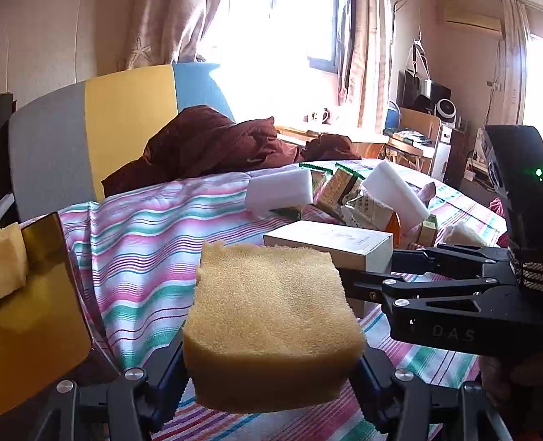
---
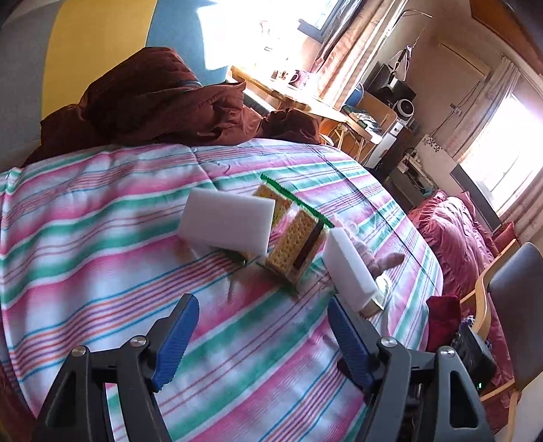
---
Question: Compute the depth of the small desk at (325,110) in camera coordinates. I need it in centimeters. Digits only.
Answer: 104.1

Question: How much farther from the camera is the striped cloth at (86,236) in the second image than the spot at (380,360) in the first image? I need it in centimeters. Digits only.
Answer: 9.6

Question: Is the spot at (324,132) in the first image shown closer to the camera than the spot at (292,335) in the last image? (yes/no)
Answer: no

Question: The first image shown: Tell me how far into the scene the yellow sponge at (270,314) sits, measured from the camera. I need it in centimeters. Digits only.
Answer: 9.1

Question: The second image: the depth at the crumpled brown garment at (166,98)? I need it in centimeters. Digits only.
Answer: 25.9

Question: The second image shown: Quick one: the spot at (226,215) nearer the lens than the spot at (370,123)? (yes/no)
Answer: yes

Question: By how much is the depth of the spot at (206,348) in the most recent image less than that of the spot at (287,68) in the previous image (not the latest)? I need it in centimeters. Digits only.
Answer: 111.5

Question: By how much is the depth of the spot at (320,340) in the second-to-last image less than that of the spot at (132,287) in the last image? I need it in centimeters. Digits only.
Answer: 9.1

